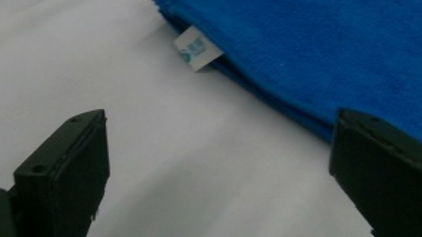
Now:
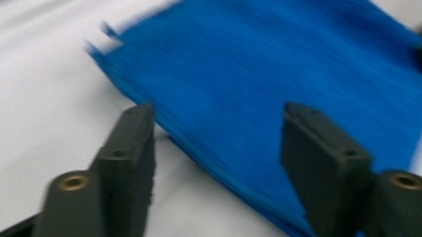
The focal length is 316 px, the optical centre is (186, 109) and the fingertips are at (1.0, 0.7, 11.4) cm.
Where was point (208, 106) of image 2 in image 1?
[255, 38]
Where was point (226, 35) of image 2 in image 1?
out of view
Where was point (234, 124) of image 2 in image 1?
[281, 54]
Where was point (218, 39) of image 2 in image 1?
out of view
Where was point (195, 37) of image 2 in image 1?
out of view
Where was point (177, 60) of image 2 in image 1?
[225, 2]
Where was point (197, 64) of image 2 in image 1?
[244, 5]
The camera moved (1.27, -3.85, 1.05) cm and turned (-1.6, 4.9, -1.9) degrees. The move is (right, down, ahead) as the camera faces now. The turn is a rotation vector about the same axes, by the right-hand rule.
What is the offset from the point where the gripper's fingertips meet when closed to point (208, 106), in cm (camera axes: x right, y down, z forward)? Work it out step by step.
Same point in image 1: (255, 38)
Lens distortion: small
Corrected for the turn = (255, 38) rotated by (1.6, -4.9, 1.9) degrees = (230, 32)
Parallax in y = 32 - 106 = -74 px
Pixels from centre = 32 - 109 = -77 px
Depth = (focal length × move down - pixels from centre × move ahead) / parallax = (316 × (-3.85) - (-77) × 1.05) / (-74) = (-1216.6 - (-80.85)) / (-74) = -1135.75 / (-74) = 15.3 cm
Right of the camera = (x - centre x) × depth / focal length = (208 - 186) × 15.3 / 316 = 1.1 cm
Down from the camera = (y - centre y) × depth / focal length = (106 - 109) × 15.3 / 316 = -0.1 cm
Offset = (right, down, depth) - fingertips = (1.1, -0.1, 15.3) - (1.0, 0.7, 11.4) = (0.1, -0.8, 3.9) cm
Between the fingers? no
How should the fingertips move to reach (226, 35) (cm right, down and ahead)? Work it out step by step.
Same point in image 1: out of view, so can't triangulate
Depth by eye ≈ 18.1 cm
Right of the camera = (x - centre x) × depth / focal length = (226 - 186) × 18.1 / 316 = 2.3 cm
Down from the camera = (y - centre y) × depth / focal length = (35 - 109) × 18.1 / 316 = -4.2 cm
Offset = (right, down, depth) - fingertips = (2.3, -4.2, 18.1) - (1.0, 0.7, 11.4) = (1.3, -4.9, 6.7) cm
Between the fingers? no
